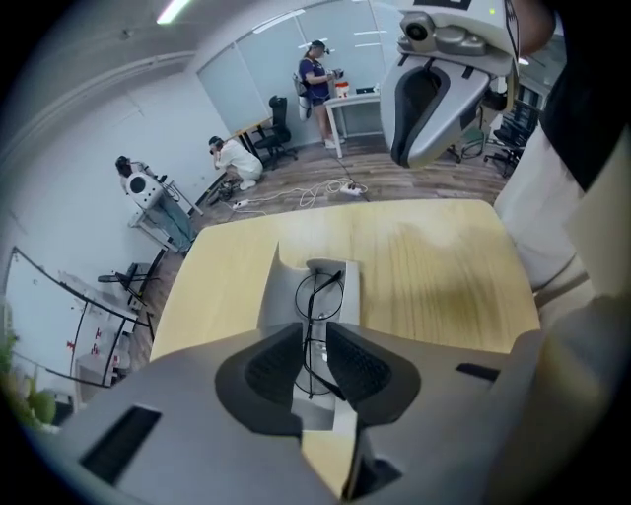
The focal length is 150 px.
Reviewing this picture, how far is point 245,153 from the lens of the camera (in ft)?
6.05

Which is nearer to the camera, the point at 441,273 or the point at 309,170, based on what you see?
the point at 441,273

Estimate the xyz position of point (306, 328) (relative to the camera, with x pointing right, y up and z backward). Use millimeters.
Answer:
(-8, -88, -154)

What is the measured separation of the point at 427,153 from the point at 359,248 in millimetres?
131

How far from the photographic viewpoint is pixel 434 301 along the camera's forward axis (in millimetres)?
131

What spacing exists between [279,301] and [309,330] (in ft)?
0.15

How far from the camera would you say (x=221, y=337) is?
0.17 m

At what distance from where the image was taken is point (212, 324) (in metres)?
0.19

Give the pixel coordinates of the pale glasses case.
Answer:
(279,296)

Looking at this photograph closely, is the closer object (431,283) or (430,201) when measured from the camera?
(431,283)

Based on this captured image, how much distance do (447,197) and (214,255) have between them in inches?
68.77

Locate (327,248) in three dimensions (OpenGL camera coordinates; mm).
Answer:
(20, 2, -207)

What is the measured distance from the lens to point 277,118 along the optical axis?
2.01 m

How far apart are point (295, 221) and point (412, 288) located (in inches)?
7.94

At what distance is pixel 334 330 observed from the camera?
89 millimetres

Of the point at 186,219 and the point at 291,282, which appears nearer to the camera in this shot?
the point at 291,282

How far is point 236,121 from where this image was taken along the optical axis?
2419 mm

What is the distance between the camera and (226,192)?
6.963 feet
